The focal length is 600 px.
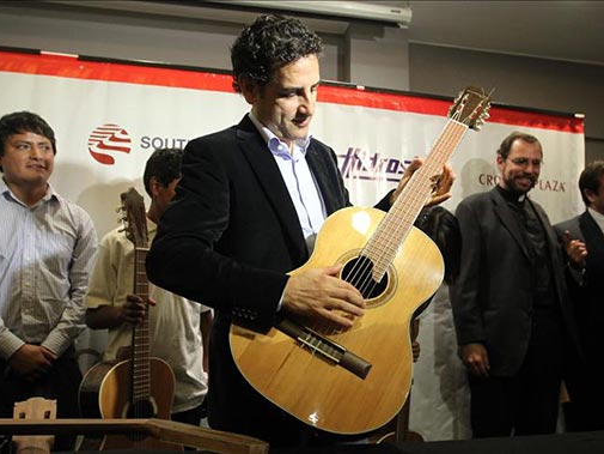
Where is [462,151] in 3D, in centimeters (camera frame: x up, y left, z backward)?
(45, -95, -358)

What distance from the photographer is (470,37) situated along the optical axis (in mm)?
4554

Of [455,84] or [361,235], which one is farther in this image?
[455,84]

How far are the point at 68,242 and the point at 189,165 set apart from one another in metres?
1.73

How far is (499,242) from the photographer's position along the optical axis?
3.07m

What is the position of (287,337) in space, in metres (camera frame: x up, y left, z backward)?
(-0.22, 0.03, -1.22)

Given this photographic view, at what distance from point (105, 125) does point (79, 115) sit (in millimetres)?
136

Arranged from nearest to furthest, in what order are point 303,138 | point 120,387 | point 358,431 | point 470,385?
point 358,431 < point 303,138 < point 120,387 < point 470,385

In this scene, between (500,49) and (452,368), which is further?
(500,49)

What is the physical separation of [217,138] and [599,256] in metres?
2.70

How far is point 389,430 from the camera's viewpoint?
277 cm

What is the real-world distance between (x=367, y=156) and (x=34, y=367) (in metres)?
2.00

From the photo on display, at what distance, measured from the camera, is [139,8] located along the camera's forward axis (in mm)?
4055

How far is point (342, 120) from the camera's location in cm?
340

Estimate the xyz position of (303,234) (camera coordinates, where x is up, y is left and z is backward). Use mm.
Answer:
(-16, -3, -1336)

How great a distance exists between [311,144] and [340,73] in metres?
3.01

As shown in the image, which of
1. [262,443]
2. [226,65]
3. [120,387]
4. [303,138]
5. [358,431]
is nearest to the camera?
[262,443]

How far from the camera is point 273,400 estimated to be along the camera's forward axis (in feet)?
3.83

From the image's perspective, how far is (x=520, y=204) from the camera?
10.7ft

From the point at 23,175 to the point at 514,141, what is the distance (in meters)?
2.51

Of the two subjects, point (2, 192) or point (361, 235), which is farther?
point (2, 192)

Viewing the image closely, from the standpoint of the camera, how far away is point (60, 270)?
2744 millimetres

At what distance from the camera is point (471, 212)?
3181mm
